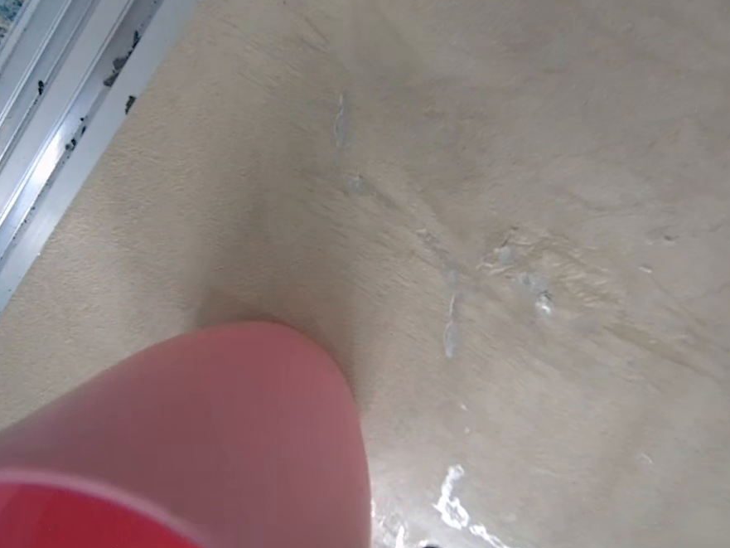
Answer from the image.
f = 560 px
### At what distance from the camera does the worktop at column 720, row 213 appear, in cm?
About 14.7 centimetres from the camera.

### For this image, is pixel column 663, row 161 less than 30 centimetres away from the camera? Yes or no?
Yes

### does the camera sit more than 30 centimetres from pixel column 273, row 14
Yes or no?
No

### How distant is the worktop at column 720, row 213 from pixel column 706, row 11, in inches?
Straight line: 1.9 inches.

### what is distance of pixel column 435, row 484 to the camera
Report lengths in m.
Pixel column 435, row 484 sits about 0.170 metres away.

